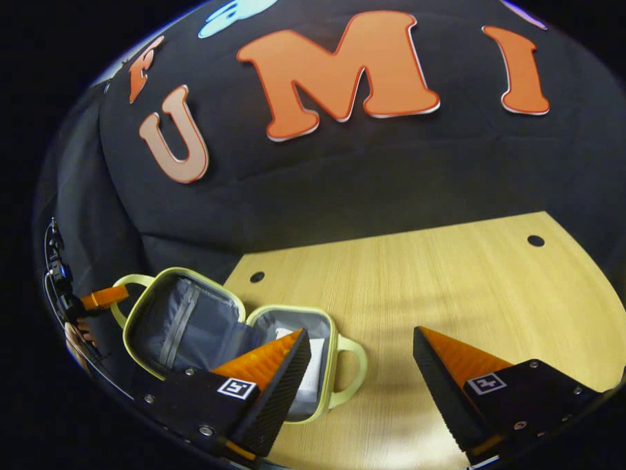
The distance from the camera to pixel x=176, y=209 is sixty-five centimetres.
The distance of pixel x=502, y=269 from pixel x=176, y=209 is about ninety-eight centimetres.
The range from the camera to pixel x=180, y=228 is seventy-two centimetres.
